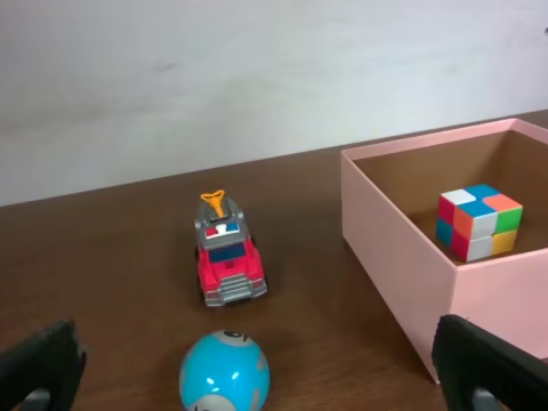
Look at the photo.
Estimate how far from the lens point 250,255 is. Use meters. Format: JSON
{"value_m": 0.343}
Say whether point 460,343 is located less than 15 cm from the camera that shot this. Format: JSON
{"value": true}
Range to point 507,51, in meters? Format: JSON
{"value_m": 0.620}
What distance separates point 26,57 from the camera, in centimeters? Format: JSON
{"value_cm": 50.9}
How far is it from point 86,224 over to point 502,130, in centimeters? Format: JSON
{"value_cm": 52.5}
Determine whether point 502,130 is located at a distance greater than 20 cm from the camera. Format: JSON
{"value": true}
